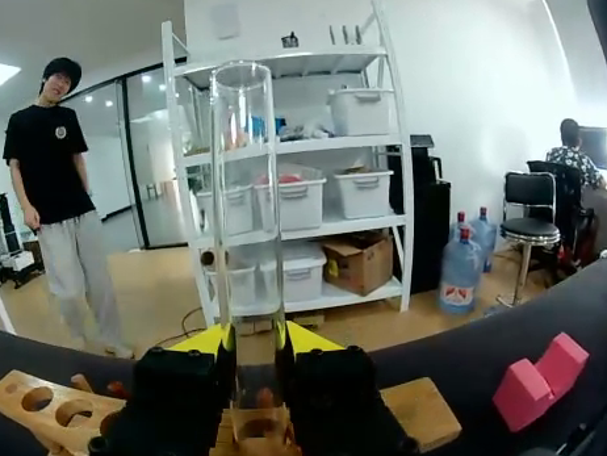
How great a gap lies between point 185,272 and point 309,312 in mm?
1395

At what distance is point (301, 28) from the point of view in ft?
4.90

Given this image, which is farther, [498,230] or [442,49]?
[498,230]

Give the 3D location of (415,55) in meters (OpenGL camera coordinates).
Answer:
(0.856, 1.215, -1.604)

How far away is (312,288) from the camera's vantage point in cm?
146.1

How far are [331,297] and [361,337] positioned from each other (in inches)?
10.96

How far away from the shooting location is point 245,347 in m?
0.09

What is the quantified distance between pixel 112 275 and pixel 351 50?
288.7 centimetres

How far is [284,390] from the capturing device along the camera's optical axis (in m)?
0.09

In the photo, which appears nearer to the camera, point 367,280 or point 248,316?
point 248,316

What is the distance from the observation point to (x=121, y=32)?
196.3 centimetres

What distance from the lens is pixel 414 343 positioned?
243 mm

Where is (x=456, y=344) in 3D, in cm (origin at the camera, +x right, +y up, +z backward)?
(15.6, -11.4, -22.9)

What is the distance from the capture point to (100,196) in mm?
3117

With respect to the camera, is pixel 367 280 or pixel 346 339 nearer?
pixel 346 339

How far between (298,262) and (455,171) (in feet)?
4.53

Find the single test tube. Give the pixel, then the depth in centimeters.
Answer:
(245, 222), 9.2 centimeters

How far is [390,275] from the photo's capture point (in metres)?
1.60
